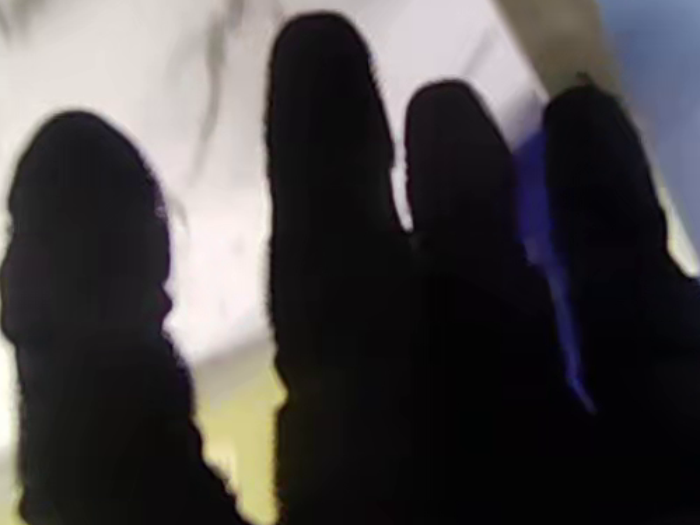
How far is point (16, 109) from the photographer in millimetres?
144

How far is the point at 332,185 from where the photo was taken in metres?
0.098

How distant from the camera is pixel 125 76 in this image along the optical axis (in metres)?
0.151

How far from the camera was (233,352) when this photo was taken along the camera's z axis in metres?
0.227

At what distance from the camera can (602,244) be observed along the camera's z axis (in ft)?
0.340

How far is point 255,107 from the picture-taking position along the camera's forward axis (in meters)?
0.172

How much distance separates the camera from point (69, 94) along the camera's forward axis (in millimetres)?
147

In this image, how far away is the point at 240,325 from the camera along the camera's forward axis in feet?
0.727
